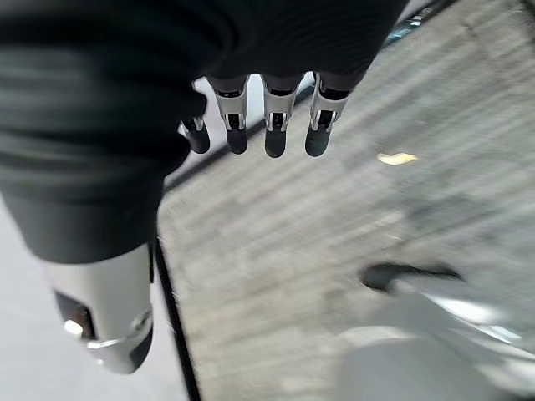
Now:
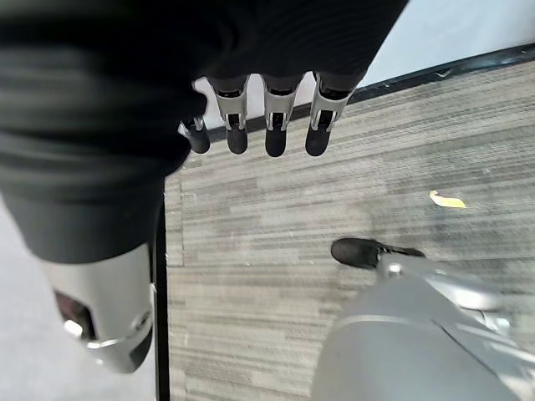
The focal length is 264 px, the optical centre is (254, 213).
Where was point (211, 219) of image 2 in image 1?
[206, 245]
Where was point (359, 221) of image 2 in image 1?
[330, 202]
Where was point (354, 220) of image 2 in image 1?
[326, 202]
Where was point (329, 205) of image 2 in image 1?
[301, 197]
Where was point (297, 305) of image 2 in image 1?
[302, 298]
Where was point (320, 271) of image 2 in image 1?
[313, 262]
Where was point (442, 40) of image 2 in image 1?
hidden
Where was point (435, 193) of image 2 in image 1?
[382, 155]
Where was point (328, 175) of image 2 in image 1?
[292, 172]
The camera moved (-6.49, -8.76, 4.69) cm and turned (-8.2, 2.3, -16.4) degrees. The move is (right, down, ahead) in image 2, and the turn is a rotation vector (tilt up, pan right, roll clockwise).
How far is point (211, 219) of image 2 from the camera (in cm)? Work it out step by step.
Same point in image 1: (206, 245)
Lens distortion: small
With the camera's turn undone = (206, 245) rotated by (8.2, -2.3, 16.4) degrees = (194, 191)
Parallax in y = 191 - 219 = -28 px
Pixels from centre = 191 - 213 = -22 px
Depth = (focal length * move down - pixels from centre * move ahead) / parallax = (264 * (-8.76) - (-22) * 4.69) / (-28) = (-2312.64 - (-103.18)) / (-28) = -2209.46 / (-28) = 78.9 cm
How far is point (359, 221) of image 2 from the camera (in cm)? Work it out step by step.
Same point in image 1: (330, 202)
Lens distortion: small
With the camera's turn undone = (330, 202) rotated by (8.2, -2.3, 16.4) degrees = (325, 185)
Parallax in y = 185 - 221 = -36 px
Pixels from centre = 185 - 213 = -28 px
Depth = (focal length * move down - pixels from centre * move ahead) / parallax = (264 * (-8.76) - (-28) * 4.69) / (-36) = (-2312.64 - (-131.32)) / (-36) = -2181.32 / (-36) = 60.6 cm
